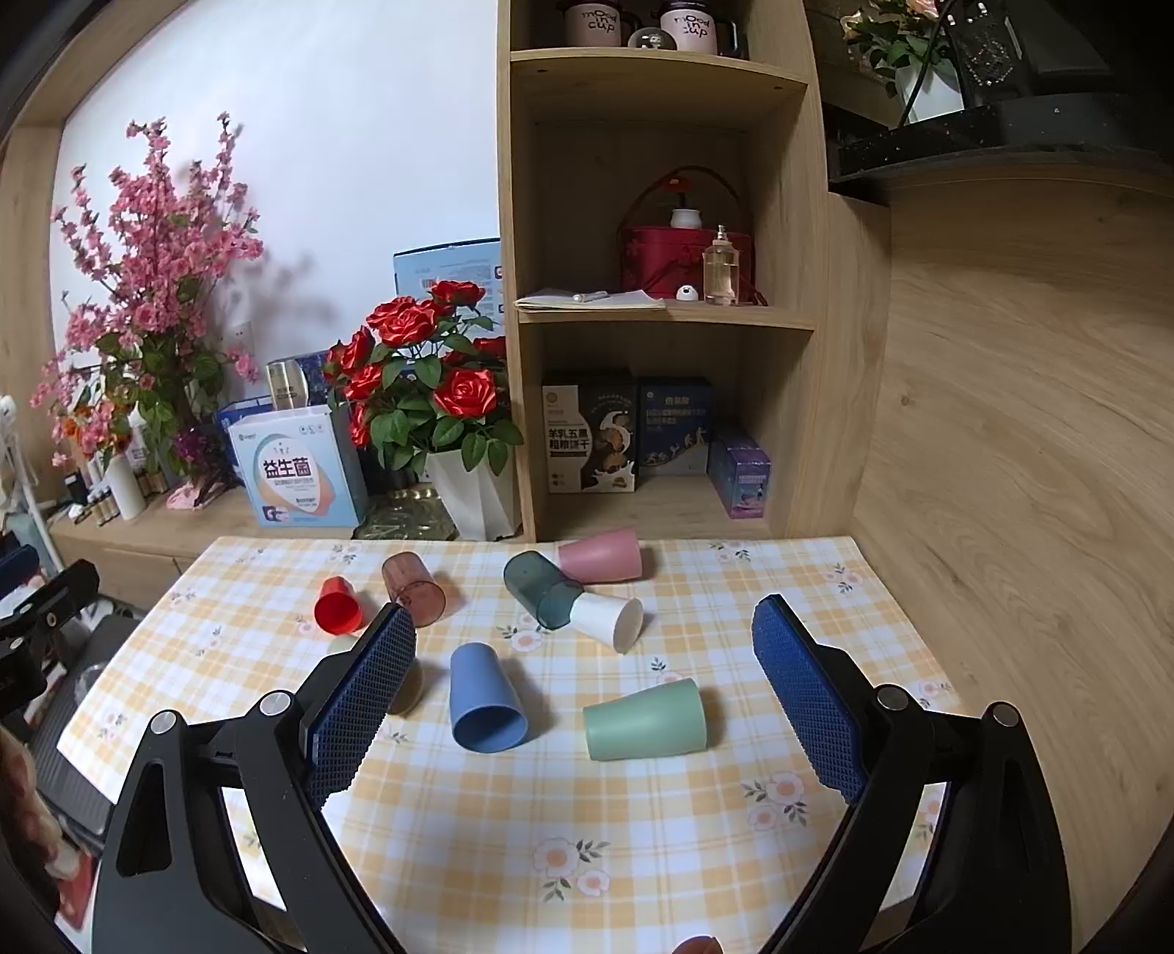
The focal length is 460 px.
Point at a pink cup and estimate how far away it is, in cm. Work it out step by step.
Pixel: (602, 555)
Edge pixels: (594, 535), (605, 583)
Span in pixels = √((605 − 594)² + (583 − 535)²) = 49 px
True span ≈ 6.7 cm
Distance from the camera = focal length × true span ÷ span in pixels = 460 × 6.7 ÷ 49 = 62.9 cm
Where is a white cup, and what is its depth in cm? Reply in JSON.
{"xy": [608, 621], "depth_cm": 48.7}
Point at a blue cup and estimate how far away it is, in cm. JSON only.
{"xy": [483, 696], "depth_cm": 37.3}
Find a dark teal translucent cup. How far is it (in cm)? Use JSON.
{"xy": [543, 591], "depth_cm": 52.6}
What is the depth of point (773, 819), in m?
0.30
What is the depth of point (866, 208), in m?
0.46
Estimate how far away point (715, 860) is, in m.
0.27
